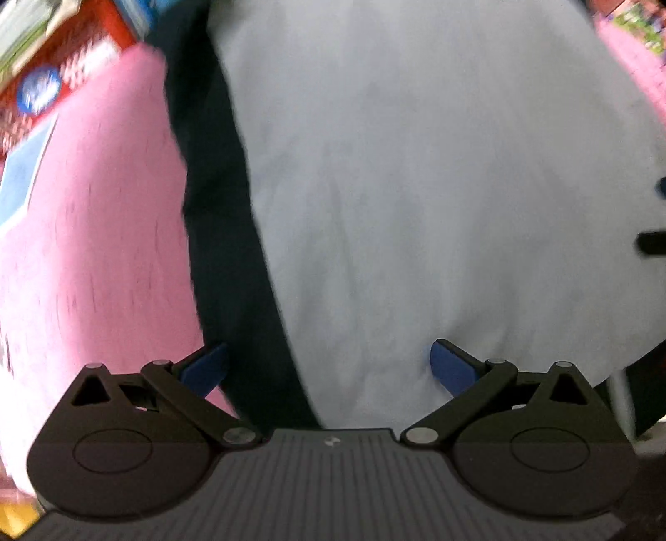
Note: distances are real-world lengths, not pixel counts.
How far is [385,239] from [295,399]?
9.2 cm

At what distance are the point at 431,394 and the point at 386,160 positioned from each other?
128 mm

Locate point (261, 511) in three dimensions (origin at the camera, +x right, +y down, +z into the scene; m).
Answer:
(-0.011, 0.039, 0.038)

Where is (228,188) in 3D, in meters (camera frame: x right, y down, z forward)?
(-0.062, -0.049, 0.176)

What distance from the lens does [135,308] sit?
173 mm

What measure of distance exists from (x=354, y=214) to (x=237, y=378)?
0.104m

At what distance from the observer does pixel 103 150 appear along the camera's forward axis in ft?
0.774

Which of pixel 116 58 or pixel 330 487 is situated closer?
pixel 330 487

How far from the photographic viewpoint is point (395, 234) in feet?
0.517

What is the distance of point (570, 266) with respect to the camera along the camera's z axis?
144mm

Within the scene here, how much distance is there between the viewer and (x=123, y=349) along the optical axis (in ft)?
0.540

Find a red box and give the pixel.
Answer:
[70, 70]

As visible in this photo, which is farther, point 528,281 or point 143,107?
point 143,107

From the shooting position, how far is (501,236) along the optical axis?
0.153 meters

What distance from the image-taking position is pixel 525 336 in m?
0.137

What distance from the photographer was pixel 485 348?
13.8 centimetres

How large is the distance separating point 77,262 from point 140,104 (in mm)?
178

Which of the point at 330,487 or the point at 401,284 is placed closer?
the point at 330,487
